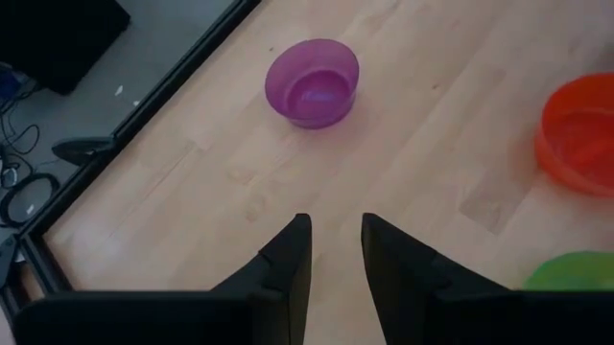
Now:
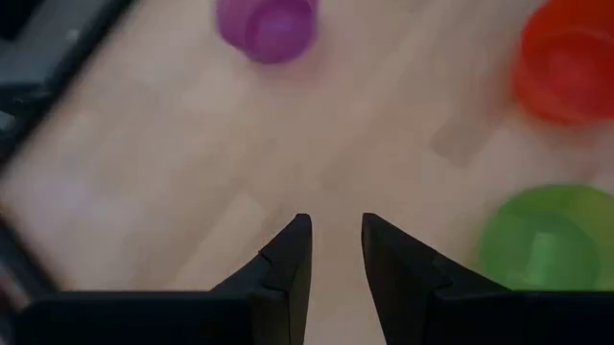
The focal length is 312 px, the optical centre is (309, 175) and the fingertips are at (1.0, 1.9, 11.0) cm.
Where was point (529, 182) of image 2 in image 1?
[562, 249]
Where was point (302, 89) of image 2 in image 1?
[339, 152]
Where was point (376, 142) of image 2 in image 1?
[409, 202]
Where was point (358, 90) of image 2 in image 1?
[391, 154]
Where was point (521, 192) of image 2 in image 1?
[554, 257]
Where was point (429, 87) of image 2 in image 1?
[458, 154]
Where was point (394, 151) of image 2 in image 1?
[427, 212]
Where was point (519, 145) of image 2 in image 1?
[547, 212]
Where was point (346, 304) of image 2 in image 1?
out of view
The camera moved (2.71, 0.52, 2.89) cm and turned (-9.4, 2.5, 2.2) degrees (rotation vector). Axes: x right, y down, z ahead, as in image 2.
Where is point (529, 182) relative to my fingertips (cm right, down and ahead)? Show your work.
In image 1: (562, 249)
Lens distortion: small
Without the rotation = (562, 249) rotated by (9.4, -2.5, -2.2) degrees = (537, 186)
Parallax in x = 537 - 529 = 8 px, too small to triangulate
Estimated depth ~ 27.9 cm
Right of the camera ~ 19.9 cm
Down from the camera ~ 0.6 cm
Offset = (right, down, depth) - fingertips = (19.9, 0.6, 27.9) - (1.0, 1.9, 11.0) = (18.9, -1.3, 16.9) cm
Between the fingers? no
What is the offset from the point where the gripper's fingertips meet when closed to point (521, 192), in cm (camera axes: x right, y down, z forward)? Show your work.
In image 1: (554, 257)
Lens distortion: small
Without the rotation = (554, 257) rotated by (9.4, -2.5, -2.2) degrees = (529, 194)
Parallax in x = 529 - 521 = 8 px, too small to triangulate
Estimated depth ~ 27.9 cm
Right of the camera ~ 19.2 cm
Down from the camera ~ 1.5 cm
Offset = (right, down, depth) - fingertips = (19.2, 1.5, 27.9) - (1.0, 1.9, 11.0) = (18.2, -0.4, 16.9) cm
Between the fingers? no
